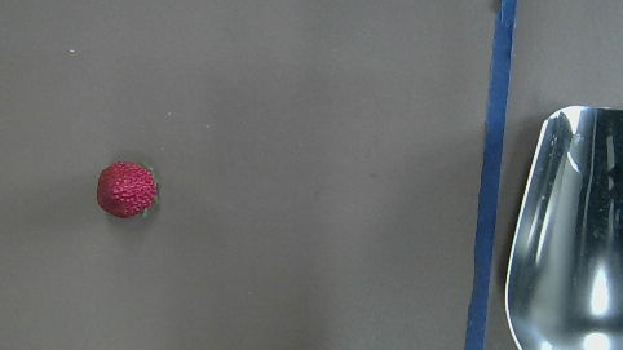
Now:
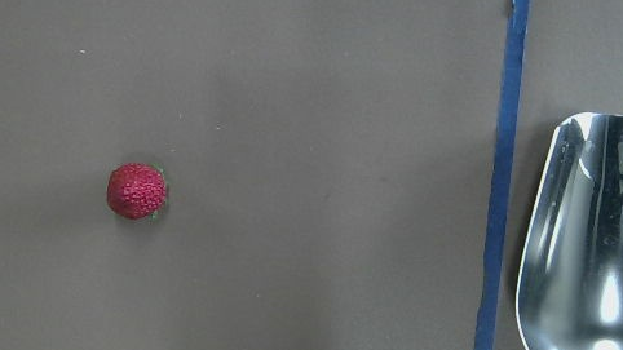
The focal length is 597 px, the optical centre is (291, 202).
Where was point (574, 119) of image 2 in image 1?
[562, 113]
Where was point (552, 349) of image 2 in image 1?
[542, 342]
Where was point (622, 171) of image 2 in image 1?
[610, 167]
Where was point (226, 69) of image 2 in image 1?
[215, 66]
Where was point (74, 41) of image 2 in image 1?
[63, 41]
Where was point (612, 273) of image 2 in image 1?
[601, 266]
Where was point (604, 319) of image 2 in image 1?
[594, 312]
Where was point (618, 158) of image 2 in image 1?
[607, 151]
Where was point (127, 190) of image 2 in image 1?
[117, 189]
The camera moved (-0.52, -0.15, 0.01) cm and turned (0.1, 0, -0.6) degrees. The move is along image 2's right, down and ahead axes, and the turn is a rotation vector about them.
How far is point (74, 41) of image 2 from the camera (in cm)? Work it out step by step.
In image 1: (63, 41)
Lens distortion: small
With the camera's turn undone = (63, 41) rotated by (-0.1, 0, 0.6) degrees = (65, 40)
Disparity in x = 65 - 74 = -9 px, too small to triangulate
Depth by eye: about 34.4 cm
